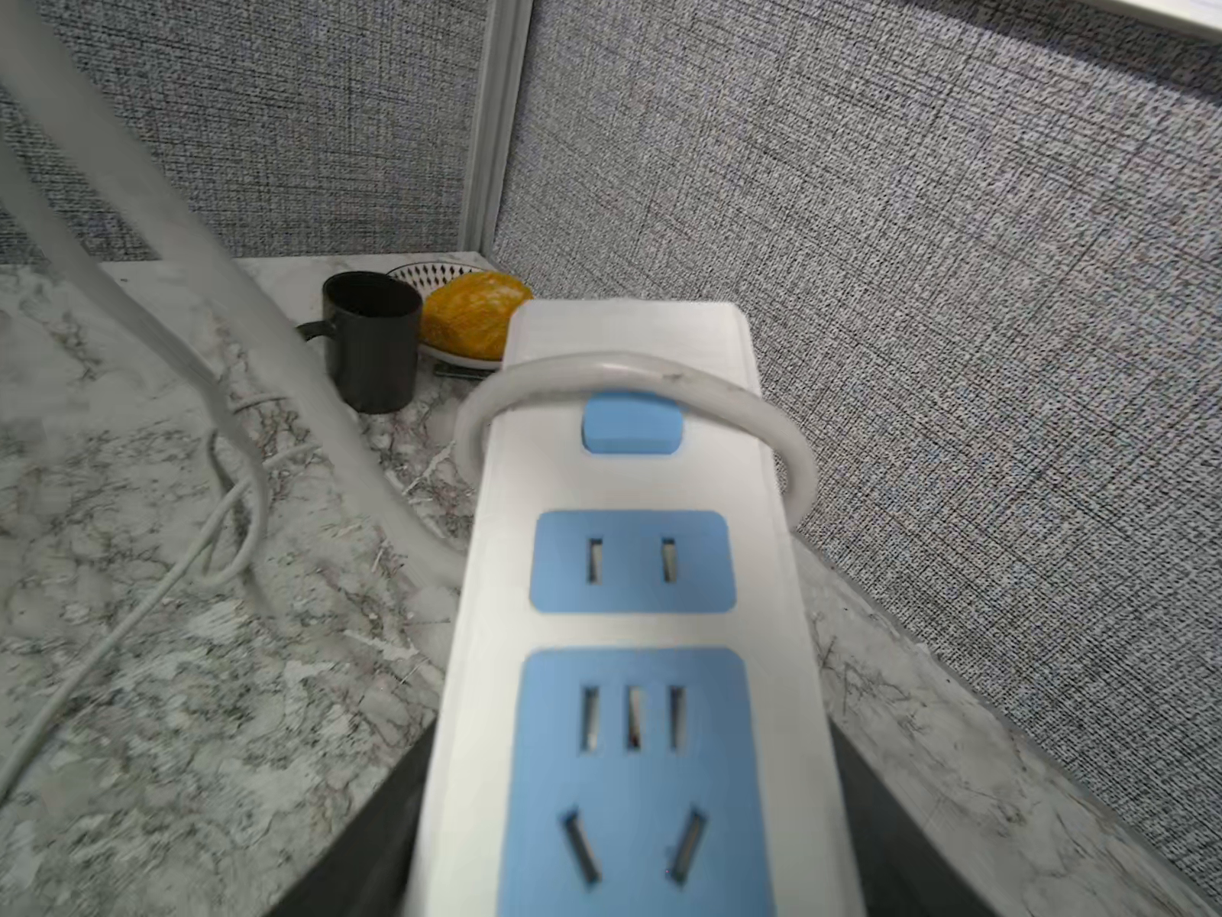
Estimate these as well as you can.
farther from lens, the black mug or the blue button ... the black mug
